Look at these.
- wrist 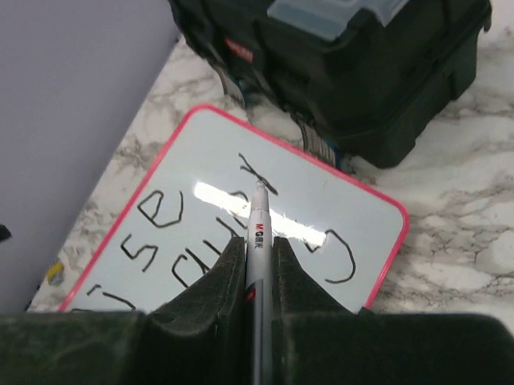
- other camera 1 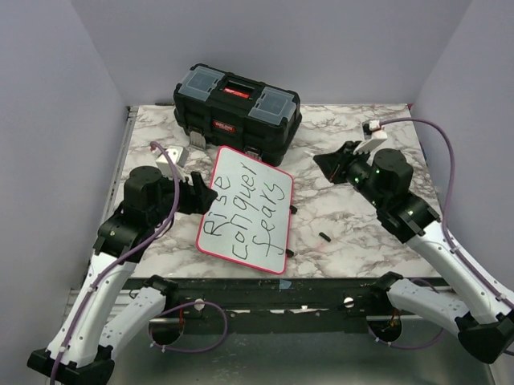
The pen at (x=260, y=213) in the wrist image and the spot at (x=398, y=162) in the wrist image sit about 35 cm from each other.
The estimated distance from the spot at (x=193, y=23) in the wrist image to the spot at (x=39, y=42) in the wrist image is 32 cm.
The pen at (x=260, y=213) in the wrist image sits 16 cm from the camera.
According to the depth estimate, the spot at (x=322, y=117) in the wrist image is 38 cm from the camera.
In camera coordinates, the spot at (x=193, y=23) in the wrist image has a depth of 57 cm.
